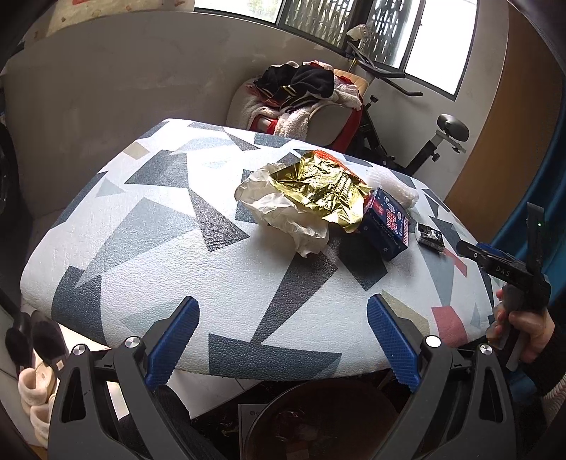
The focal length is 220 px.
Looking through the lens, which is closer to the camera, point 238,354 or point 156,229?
point 238,354

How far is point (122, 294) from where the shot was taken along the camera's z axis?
0.524 feet

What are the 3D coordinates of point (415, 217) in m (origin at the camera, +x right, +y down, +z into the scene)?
(0.304, -0.040, 0.428)

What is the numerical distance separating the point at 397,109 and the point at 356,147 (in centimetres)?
47.2

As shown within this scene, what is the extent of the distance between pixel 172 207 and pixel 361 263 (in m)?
0.261

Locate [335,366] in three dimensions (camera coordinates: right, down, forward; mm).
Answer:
(49, 120, 170)

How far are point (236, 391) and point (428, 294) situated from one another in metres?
0.559

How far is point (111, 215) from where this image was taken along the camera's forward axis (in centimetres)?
22.2

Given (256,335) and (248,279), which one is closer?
(256,335)

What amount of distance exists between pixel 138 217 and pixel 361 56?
4.724 feet

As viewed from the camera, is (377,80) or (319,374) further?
(377,80)

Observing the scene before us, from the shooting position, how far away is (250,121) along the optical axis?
0.986 m

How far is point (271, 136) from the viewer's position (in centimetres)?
57.6

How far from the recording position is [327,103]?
32.08 inches

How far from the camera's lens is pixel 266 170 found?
276 millimetres

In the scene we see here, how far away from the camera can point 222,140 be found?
1.538 ft

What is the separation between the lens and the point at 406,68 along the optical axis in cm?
110.0

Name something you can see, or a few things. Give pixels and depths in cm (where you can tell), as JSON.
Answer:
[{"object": "brown round bin", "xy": [325, 421]}, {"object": "triangle-patterned cover", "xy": [149, 254], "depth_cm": 20.1}, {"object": "gold foil wrapper", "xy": [318, 184], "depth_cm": 26.8}, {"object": "small black packet", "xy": [430, 237], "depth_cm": 34.2}, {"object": "blue carton", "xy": [387, 226], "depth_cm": 26.4}]
